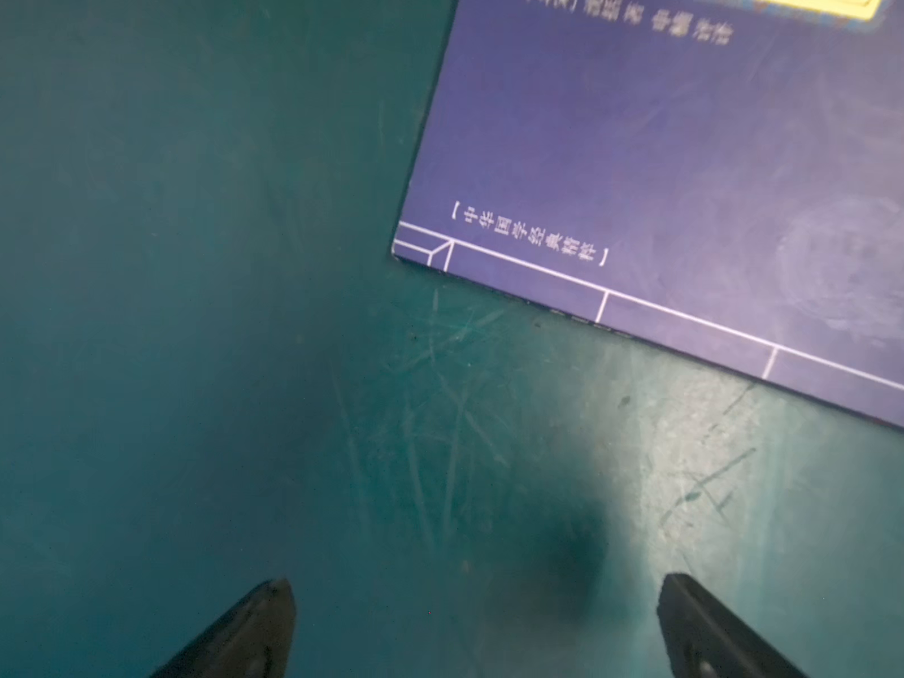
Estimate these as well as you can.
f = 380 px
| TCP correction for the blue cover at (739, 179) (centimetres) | right: 7.7 and up: 7.9 |
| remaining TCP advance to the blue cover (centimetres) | 6.0 |
